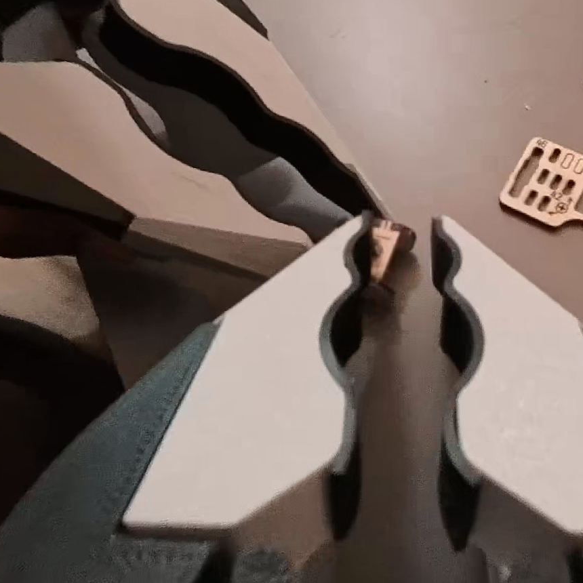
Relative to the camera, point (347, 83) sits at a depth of 8 inches.
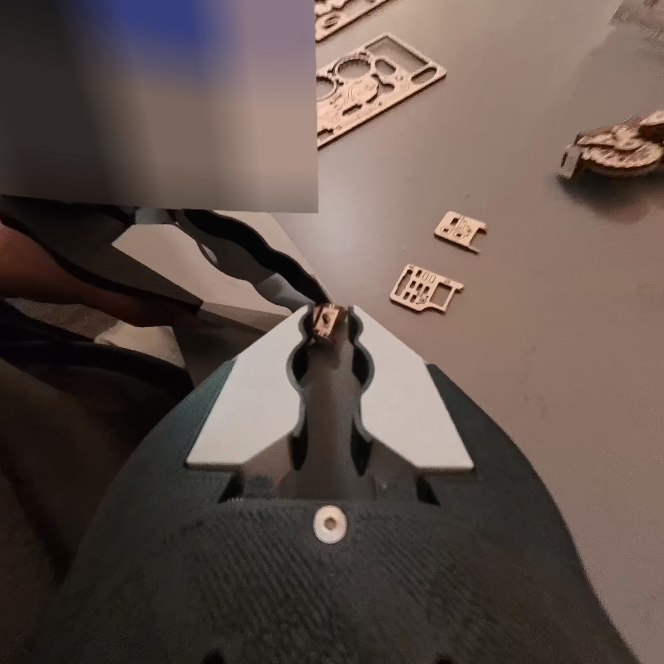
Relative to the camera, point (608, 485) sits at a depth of 5 inches.
